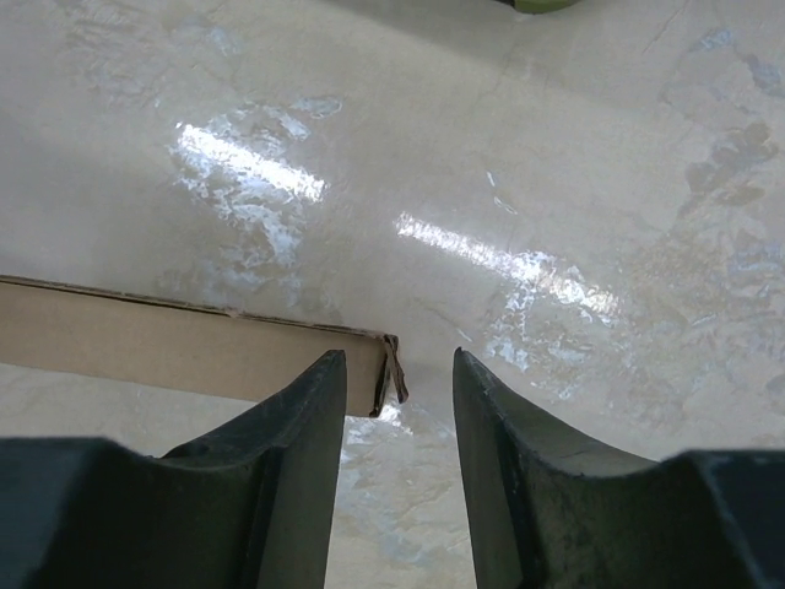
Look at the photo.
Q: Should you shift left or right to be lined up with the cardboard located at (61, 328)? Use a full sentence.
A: With the gripper as reference, the cardboard sits to the left.
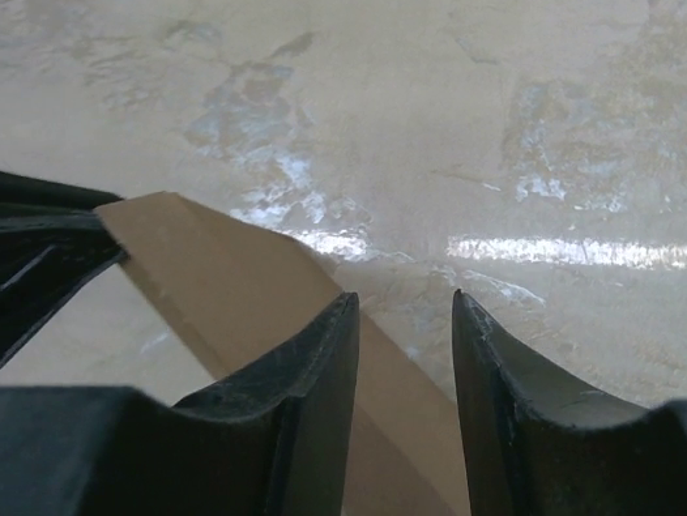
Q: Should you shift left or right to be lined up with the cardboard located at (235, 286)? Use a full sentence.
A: With the gripper as reference, the cardboard sits to the left.
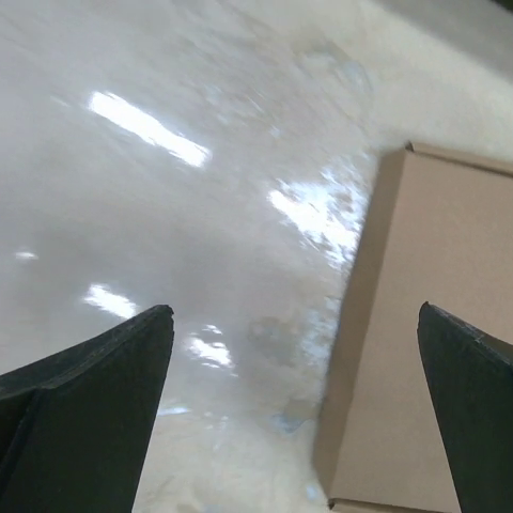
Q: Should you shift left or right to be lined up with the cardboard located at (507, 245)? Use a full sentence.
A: With the gripper as reference, the cardboard located at (507, 245) sits to the right.
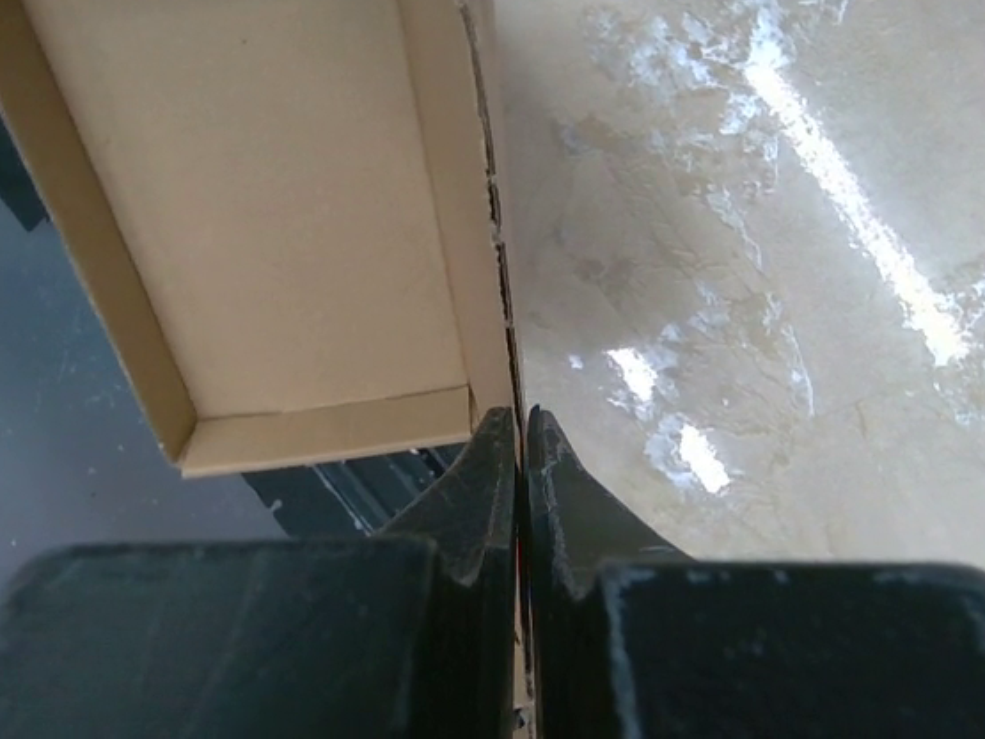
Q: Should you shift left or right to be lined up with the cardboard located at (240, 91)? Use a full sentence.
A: With the gripper as reference, the cardboard sits to the left.
